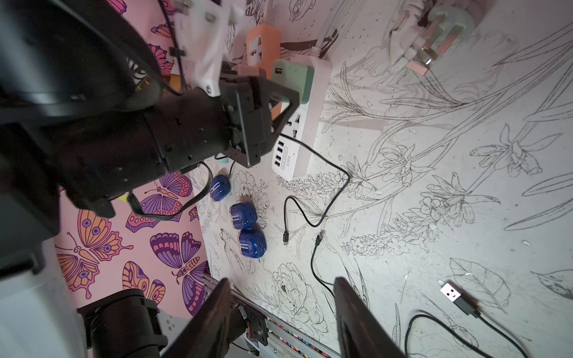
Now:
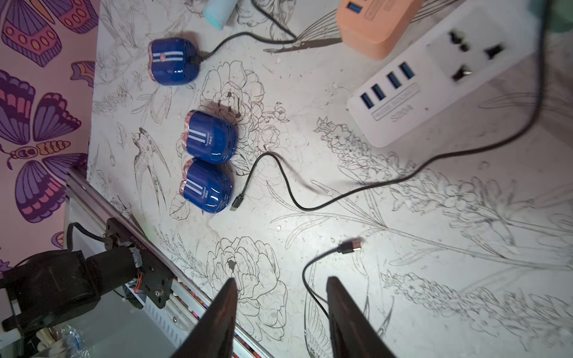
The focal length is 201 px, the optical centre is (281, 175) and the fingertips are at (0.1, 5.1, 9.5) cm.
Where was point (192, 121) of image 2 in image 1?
[232, 211]
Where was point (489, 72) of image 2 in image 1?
[301, 127]
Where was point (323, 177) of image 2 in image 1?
[292, 206]
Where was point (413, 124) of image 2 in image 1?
[294, 163]
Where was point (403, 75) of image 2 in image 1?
[281, 145]
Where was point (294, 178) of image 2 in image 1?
[282, 214]
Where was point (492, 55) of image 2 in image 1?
[298, 121]
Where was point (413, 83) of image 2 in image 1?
[285, 147]
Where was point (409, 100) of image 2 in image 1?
[287, 154]
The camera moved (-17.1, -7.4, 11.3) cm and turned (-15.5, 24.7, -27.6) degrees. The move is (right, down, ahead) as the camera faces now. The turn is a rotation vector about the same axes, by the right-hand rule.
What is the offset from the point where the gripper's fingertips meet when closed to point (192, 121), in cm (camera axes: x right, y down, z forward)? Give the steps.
Match in image 1: (232, 211)
Lens distortion: small
With the camera's turn undone = (232, 211) rotated by (15.5, -24.7, 27.6) degrees = (124, 101)
Disparity in x = 124 − 192 = -68 px
Pixels from centre = 124 − 281 = -157 px
Depth = (focal length × move right − pixels from centre × move ahead) ÷ disparity = (201 × (-17.1) − (-157) × 11.3) ÷ (-68) = (-3437.1 − (-1774.1)) ÷ (-68) = -1663 ÷ (-68) = 24.5 cm
Right of the camera ≈ -10.8 cm
Down from the camera ≈ -6.1 cm
Offset = (right, down, depth) − fingertips = (-10.8, -6.1, 24.5) − (0.1, 5.1, 9.5) = (-10.9, -11.2, 15.0) cm
If I closed now, would that point be between the fingertips? no
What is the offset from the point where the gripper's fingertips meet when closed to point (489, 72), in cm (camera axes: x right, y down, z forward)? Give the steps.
Match in image 1: (301, 127)
Lens distortion: small
With the camera's turn undone = (301, 127) rotated by (15.5, -24.7, 27.6) degrees = (250, 58)
Disparity in x = 250 − 489 = -239 px
Pixels from centre = 250 − 281 = -31 px
Depth = (focal length × move right − pixels from centre × move ahead) ÷ disparity = (201 × (-17.1) − (-31) × 11.3) ÷ (-239) = (-3437.1 − (-350.3)) ÷ (-239) = -3086.8 ÷ (-239) = 12.9 cm
Right of the camera ≈ 13.4 cm
Down from the camera ≈ -6.1 cm
Offset = (right, down, depth) − fingertips = (13.4, -6.1, 12.9) − (0.1, 5.1, 9.5) = (13.3, -11.2, 3.4) cm
If I closed now, would that point be between the fingertips? no
